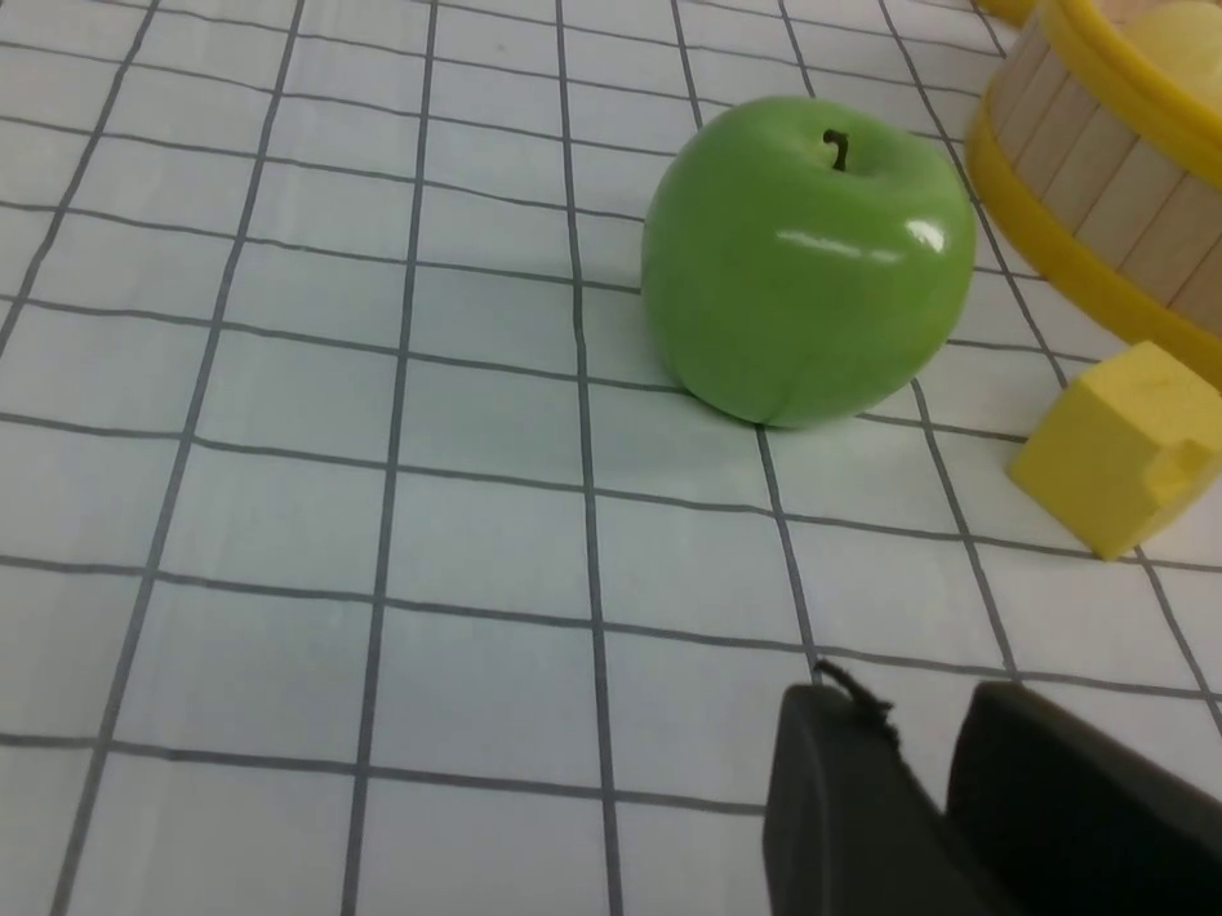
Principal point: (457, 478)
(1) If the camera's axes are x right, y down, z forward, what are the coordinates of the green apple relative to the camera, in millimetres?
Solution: (79, -59, 262)
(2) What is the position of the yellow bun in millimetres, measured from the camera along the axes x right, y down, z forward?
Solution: (240, -143, 380)
